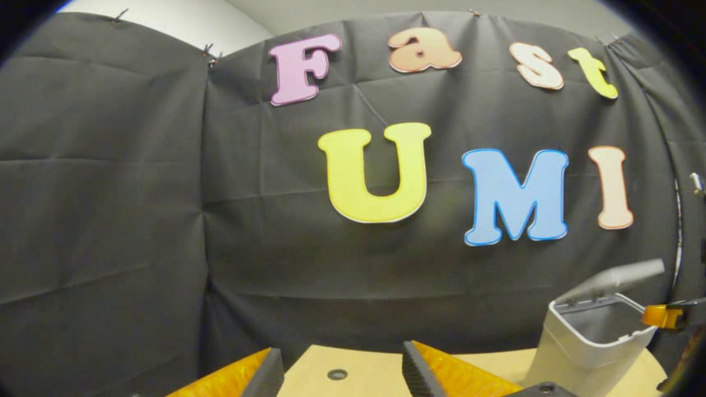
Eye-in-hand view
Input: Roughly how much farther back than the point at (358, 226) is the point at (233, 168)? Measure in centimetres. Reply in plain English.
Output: That's about 12.0cm.
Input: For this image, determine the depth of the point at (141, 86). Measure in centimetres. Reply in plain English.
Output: Roughly 62.1cm.
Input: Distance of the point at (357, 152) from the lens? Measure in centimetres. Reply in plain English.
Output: It's roughly 77.4cm from the lens.
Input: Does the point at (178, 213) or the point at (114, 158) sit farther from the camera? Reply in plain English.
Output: My answer is the point at (178, 213).
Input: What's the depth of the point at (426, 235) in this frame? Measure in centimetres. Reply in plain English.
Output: Around 71.7cm.
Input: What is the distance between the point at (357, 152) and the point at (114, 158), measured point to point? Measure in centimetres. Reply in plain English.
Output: I'd say 76.2cm.
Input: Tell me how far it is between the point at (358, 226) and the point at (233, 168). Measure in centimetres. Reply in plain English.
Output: They're about 51.4cm apart.
